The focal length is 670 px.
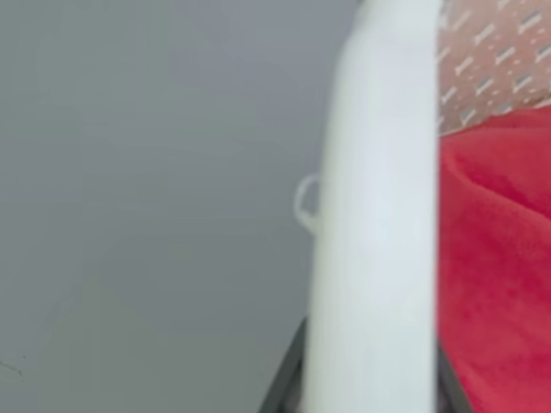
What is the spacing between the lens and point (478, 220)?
139 millimetres

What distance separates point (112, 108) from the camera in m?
0.289

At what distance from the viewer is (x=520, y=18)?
0.159 meters

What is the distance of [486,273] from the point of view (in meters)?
0.136

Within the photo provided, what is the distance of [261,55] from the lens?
11.65 inches

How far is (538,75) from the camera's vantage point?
0.183 m

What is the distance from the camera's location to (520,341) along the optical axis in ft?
0.428

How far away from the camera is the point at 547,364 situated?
0.128 meters

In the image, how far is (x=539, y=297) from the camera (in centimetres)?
13.3
